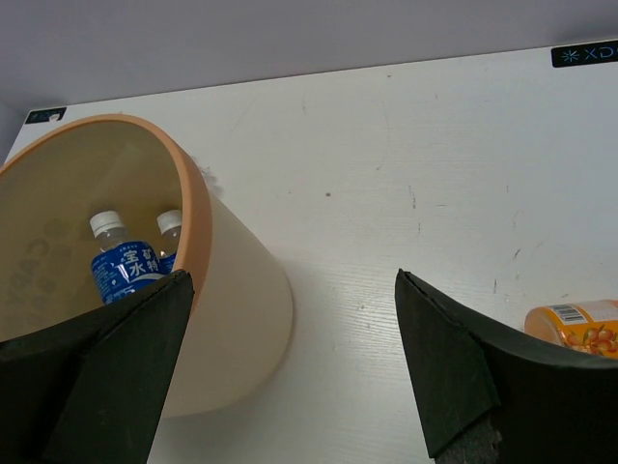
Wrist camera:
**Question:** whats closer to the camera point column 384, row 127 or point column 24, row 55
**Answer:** point column 384, row 127

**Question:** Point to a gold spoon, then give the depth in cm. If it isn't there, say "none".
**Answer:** none

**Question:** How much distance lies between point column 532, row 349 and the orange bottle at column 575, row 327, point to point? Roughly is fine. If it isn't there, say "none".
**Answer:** approx. 29cm

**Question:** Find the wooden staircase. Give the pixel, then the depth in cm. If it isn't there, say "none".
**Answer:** none

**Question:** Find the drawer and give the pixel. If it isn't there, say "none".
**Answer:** none

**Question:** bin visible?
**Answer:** yes

